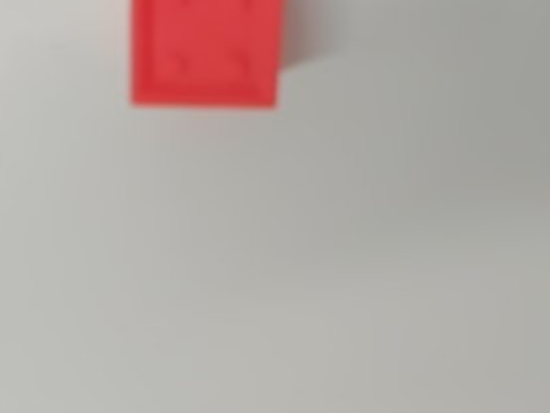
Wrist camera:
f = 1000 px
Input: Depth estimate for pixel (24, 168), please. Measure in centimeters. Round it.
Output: 42 centimeters
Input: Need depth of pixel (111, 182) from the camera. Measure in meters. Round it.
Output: 0.42 meters
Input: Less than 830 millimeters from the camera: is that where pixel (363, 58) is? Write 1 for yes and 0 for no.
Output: 1
